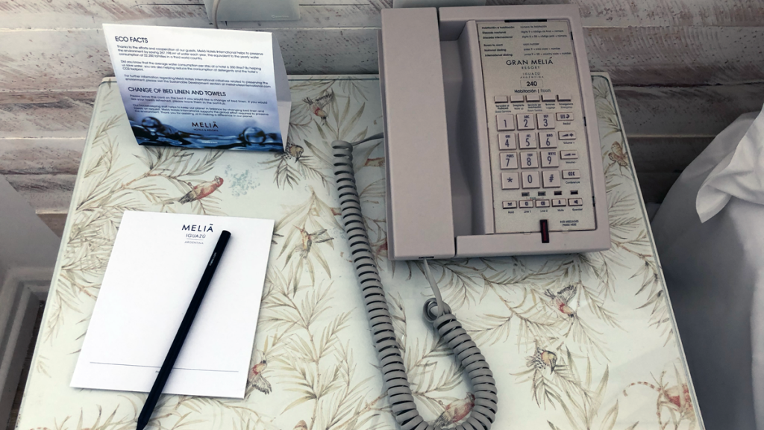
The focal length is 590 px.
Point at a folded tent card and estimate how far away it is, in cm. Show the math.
Pixel: (201, 86)
Edge pixels: (113, 62), (289, 110)
Size in pixels = sqrt((289 - 113)**2 + (110 - 62)**2) = 182 px
Real size ~ 14.0 cm
Distance from the camera = focal length * real size / size in pixels = 590 * 14.0 / 182 = 45.4 cm
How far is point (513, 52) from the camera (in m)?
0.455
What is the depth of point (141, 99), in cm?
45.9
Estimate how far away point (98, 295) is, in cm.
43.8
